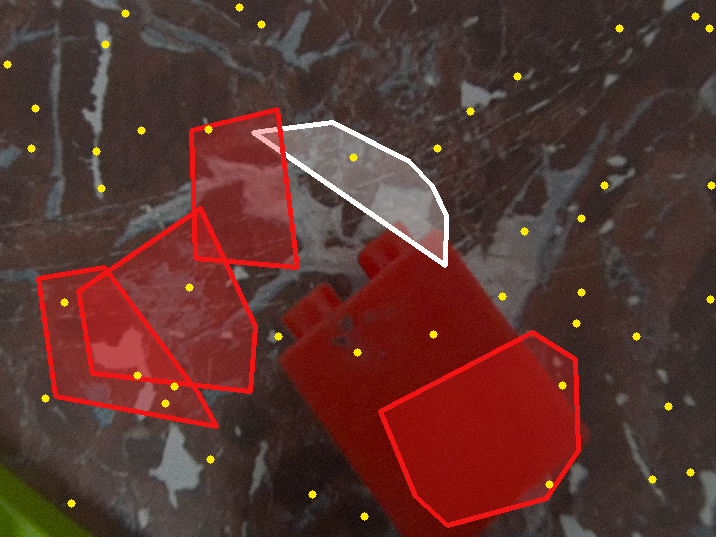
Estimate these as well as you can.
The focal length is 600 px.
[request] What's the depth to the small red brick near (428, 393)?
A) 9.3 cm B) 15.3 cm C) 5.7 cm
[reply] A
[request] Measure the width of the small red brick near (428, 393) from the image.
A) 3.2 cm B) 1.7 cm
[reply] A
